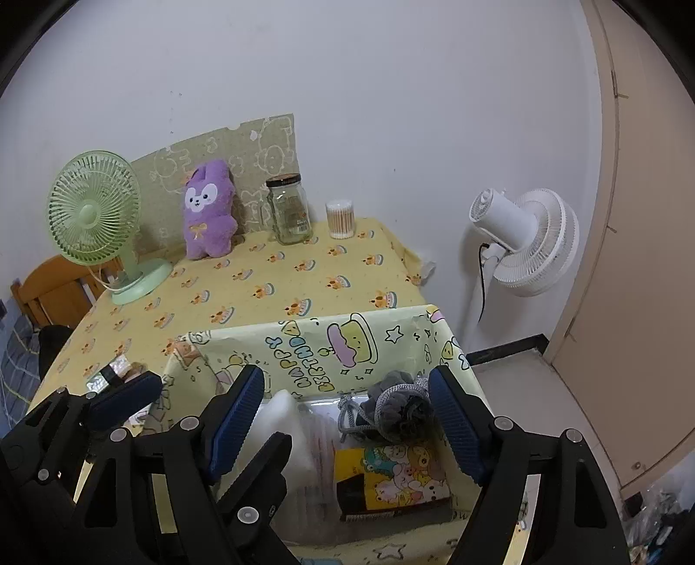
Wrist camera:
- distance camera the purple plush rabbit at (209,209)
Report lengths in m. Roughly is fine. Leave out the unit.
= 0.50
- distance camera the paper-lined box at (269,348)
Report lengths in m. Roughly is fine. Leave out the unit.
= 0.19
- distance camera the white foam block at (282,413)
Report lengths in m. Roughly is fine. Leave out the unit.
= 0.17
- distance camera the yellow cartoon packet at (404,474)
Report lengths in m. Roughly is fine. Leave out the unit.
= 0.15
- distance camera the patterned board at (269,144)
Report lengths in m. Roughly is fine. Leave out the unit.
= 0.53
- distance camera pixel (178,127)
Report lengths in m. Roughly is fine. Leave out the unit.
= 0.46
